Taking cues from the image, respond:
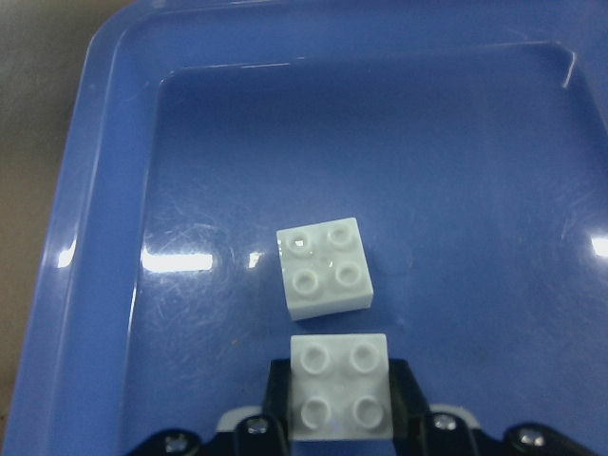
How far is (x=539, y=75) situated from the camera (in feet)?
0.729

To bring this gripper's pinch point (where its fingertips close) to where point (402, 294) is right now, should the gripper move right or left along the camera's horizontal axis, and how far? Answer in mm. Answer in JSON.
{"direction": "right", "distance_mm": 27}

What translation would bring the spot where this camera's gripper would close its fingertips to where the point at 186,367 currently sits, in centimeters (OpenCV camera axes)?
(-5.8, -0.3, 1.2)

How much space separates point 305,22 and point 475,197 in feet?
0.394

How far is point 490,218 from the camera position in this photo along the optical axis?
19.1 cm

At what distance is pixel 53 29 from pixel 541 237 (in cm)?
28.8

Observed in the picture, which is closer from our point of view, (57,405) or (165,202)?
(57,405)

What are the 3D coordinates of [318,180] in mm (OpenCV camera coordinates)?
(6, -22, 205)

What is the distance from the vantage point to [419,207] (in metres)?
0.196

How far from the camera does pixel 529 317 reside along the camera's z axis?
173mm

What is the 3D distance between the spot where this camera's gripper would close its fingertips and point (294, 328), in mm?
29

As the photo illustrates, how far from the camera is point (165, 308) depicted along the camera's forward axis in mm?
183

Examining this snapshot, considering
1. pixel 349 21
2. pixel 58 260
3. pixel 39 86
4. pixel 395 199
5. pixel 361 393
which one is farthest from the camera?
pixel 39 86

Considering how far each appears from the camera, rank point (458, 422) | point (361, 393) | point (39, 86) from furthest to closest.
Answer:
point (39, 86), point (361, 393), point (458, 422)

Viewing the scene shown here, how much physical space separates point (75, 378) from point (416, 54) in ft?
0.706

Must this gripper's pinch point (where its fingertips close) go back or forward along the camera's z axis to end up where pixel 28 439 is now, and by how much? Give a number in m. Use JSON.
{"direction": "back", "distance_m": 0.022}

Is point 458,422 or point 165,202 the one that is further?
point 165,202

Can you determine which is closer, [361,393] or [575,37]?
[361,393]

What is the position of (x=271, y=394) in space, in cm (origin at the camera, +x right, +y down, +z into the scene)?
(-1.0, 5.0, 13.2)

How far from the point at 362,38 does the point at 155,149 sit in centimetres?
12.0

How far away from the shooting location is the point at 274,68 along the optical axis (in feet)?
0.772

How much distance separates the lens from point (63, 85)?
0.242 metres

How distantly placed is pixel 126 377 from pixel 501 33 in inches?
9.52

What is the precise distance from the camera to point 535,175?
0.199 metres

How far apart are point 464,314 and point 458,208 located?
1.87 inches

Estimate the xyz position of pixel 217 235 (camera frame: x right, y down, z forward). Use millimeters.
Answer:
(-39, 3, 196)

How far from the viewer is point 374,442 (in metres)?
0.157
